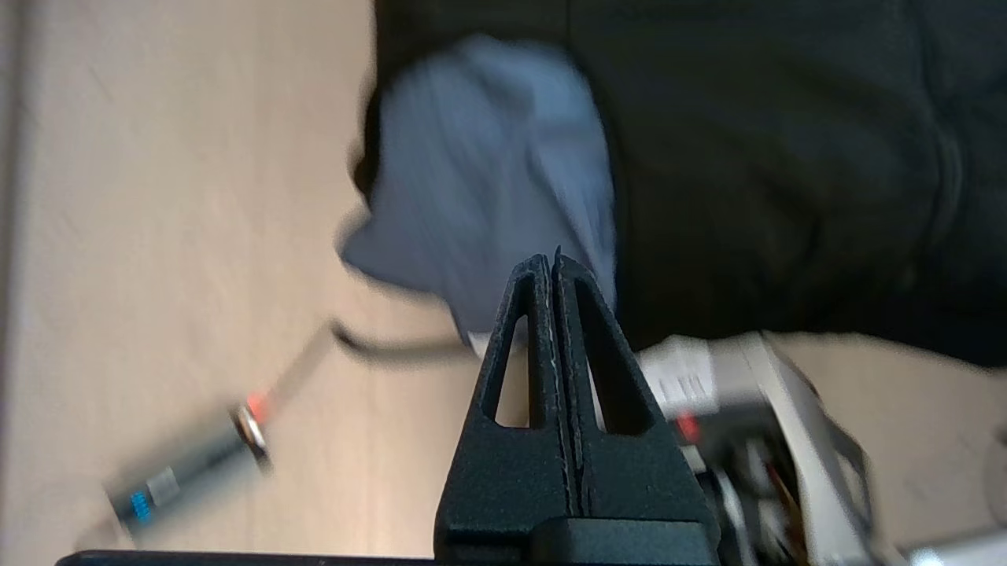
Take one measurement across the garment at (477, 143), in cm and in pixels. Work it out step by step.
Actual size ≈ 25.5 cm
Edge pixels: (477, 36), (477, 333)
Size in pixels = 333 - 36 = 297 px
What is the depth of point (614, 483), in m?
0.074
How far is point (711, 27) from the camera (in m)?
0.358
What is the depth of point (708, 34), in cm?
35.7
